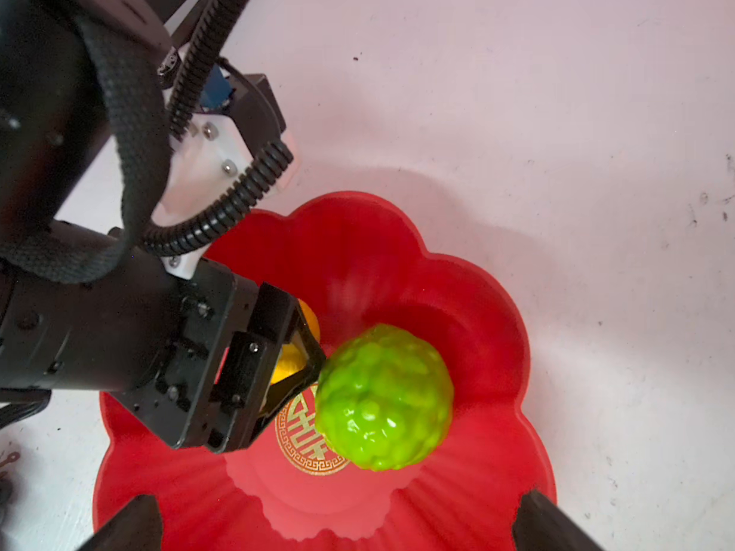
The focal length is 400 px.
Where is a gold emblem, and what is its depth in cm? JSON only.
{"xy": [303, 443], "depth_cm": 26.0}
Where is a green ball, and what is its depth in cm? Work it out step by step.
Position in the image: (386, 384)
Edge pixels: (352, 461), (419, 339)
Size in the image = sqrt((419 - 352)**2 + (461 - 339)**2) = 139 px
Real size ~ 6.8 cm
Depth = focal length * real size / size in the image = 400 * 6.8 / 139 = 19.6 cm
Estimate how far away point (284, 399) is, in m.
0.208
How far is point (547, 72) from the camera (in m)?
0.285
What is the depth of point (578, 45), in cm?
28.5
